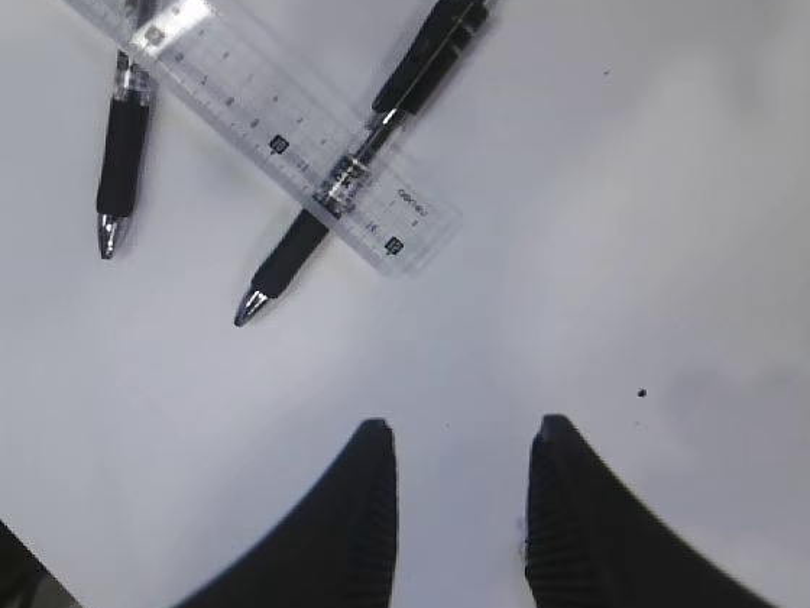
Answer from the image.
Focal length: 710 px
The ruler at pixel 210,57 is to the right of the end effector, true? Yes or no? No
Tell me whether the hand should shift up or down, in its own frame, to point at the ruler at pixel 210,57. Move up.
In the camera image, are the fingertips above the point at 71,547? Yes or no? Yes.
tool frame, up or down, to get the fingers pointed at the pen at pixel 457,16 Move the gripper up.
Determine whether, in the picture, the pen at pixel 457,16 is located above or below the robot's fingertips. The pen at pixel 457,16 appears above the robot's fingertips in the picture.
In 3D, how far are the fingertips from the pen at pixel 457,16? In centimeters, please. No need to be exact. 16 cm from the fingertips.
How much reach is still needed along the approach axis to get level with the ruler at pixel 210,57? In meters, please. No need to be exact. That'd be 0.15 m.
